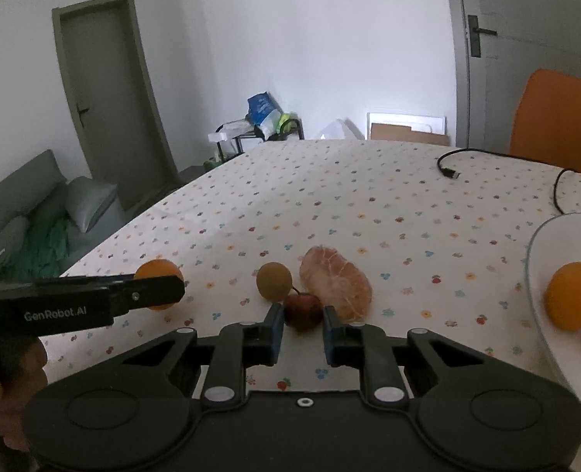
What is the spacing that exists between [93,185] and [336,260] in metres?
1.725

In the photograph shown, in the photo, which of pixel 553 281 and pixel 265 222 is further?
pixel 265 222

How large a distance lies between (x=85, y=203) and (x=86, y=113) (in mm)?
1090

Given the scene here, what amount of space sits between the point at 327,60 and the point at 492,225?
1.589 m

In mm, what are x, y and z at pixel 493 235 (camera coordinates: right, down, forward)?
(170, -2, 200)

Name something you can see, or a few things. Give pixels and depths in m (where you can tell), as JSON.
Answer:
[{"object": "brown-green round fruit", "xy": [273, 280], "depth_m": 0.188}, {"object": "large orange", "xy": [569, 301]}, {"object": "peeled citrus", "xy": [335, 284], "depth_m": 0.174}, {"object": "white plate", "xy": [537, 257], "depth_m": 0.127}, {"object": "small red fruit", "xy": [301, 311], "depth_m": 0.160}]

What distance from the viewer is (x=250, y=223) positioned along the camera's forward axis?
288mm

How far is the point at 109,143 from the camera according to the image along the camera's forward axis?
2005 mm

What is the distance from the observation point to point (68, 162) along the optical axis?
1.705 metres

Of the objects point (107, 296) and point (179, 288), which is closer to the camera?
point (107, 296)

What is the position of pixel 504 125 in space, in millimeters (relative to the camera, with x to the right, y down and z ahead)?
(1063, -569, 1087)

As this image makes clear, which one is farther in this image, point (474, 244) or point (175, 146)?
point (175, 146)

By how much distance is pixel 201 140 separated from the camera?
233.3 cm

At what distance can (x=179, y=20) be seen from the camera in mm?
1702

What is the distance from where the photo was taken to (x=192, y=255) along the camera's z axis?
0.262 meters

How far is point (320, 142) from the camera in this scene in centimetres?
47.6

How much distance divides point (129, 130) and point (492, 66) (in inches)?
103.11

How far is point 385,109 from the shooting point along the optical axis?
1.442m
